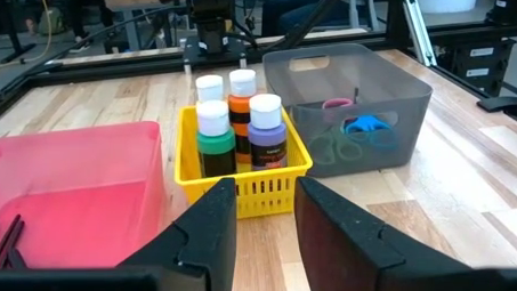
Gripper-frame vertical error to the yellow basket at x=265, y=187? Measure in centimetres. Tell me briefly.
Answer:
The gripper should go 9.7 centimetres down.
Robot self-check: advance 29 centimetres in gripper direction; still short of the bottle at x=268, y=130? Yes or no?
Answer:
No.
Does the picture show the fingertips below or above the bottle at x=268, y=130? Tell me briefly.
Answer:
The fingertips appear below the bottle at x=268, y=130 in the picture.
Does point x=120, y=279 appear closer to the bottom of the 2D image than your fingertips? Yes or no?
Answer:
Yes.
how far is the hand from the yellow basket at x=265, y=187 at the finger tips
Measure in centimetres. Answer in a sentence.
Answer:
From the end effector fingertips to the yellow basket at x=265, y=187 it is 20.5 centimetres.
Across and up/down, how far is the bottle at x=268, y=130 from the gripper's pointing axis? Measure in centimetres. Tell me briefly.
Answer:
The gripper should go 1.7 centimetres right and 5.2 centimetres down.
